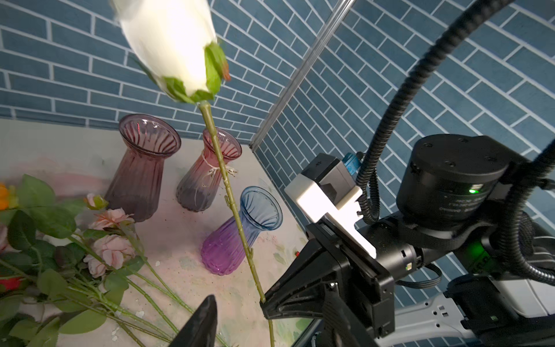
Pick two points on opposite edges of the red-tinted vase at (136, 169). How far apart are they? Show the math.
Real size ≈ 18.7 cm
Edges: (122, 208), (156, 117)
Size in the image = √((156 - 122)² + (208 - 117)²) = 97 px
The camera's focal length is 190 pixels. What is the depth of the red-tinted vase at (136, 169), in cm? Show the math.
Depth = focal length · real size / size in the image = 190 · 18.7 / 97 = 36.6 cm
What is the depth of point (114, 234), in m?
0.382
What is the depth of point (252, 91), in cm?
78.0
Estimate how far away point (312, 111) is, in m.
0.822
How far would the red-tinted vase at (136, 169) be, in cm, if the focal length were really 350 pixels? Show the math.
Depth = focal length · real size / size in the image = 350 · 18.7 / 97 = 67.5 cm
